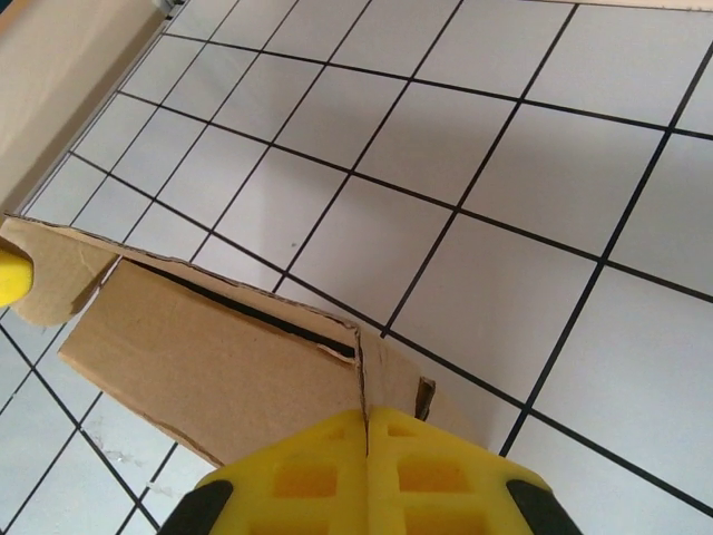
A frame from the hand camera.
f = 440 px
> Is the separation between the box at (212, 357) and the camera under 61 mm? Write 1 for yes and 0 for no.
0
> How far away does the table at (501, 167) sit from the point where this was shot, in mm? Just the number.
314
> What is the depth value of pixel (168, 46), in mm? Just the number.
568
